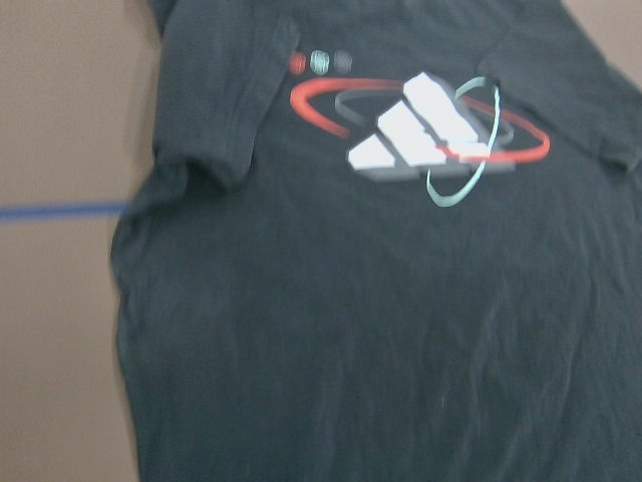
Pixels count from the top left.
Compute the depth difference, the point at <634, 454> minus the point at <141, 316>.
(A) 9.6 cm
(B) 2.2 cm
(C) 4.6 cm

C

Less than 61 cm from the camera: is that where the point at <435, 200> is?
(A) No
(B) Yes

B

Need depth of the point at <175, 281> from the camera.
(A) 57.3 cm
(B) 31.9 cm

B

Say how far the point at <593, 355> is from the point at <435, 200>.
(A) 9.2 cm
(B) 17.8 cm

B

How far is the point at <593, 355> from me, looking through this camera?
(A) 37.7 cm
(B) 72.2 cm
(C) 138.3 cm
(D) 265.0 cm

A

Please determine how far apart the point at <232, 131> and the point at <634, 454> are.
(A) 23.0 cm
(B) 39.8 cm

B

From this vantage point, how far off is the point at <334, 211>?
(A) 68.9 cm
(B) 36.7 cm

B

